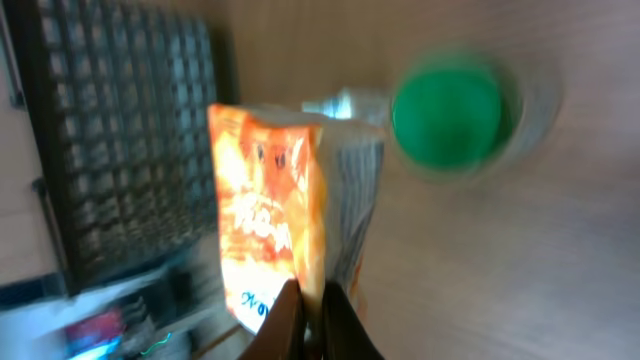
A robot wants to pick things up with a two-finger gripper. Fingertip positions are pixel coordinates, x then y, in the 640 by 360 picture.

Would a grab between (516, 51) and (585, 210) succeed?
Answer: No

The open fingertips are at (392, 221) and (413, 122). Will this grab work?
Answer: No

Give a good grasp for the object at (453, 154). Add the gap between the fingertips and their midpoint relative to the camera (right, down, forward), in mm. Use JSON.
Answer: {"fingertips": [[459, 185], [461, 51]], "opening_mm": 82, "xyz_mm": [89, -36, 202]}

